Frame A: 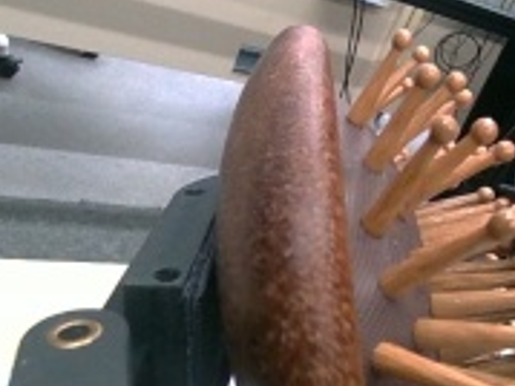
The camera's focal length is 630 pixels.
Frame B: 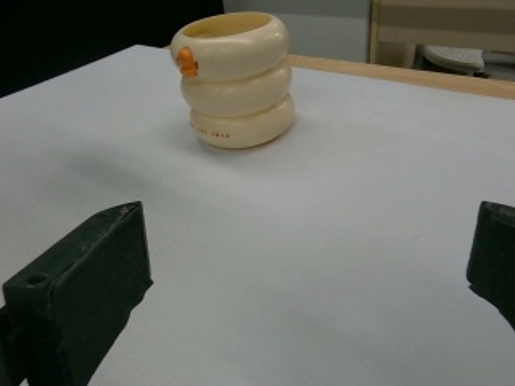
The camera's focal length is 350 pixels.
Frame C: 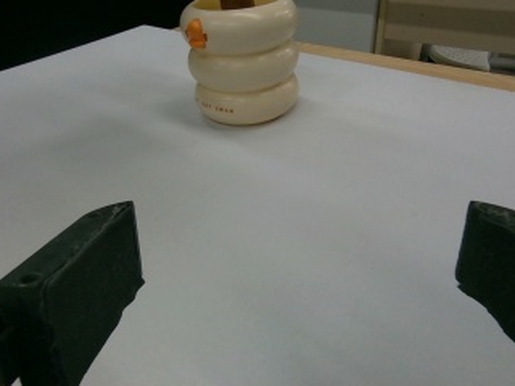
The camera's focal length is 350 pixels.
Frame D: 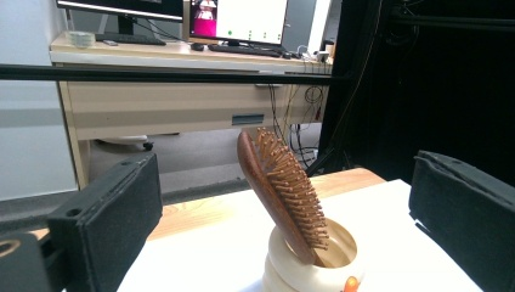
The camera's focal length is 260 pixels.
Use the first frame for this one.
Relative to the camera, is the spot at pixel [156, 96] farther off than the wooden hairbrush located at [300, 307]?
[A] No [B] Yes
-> B
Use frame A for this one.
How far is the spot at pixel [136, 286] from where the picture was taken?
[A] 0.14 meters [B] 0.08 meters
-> B
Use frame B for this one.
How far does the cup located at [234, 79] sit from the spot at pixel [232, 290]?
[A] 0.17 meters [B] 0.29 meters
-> A
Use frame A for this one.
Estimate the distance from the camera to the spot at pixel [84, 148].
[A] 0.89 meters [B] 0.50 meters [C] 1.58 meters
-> C
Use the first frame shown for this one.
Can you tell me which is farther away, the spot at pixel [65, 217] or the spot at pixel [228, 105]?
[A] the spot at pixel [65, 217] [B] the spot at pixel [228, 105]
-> B
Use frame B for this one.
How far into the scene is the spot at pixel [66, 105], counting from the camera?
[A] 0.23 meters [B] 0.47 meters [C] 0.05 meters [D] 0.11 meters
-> B
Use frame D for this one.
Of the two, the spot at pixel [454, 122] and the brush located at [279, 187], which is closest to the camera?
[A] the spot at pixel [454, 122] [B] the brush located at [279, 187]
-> B
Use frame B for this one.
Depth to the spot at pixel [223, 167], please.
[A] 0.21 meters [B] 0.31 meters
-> B
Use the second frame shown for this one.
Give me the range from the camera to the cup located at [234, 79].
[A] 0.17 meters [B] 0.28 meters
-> B
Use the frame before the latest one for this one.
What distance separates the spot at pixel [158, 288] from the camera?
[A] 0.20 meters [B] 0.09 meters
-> A
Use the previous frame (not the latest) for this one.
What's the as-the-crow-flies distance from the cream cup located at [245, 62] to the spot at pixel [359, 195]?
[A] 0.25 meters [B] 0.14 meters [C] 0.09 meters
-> B
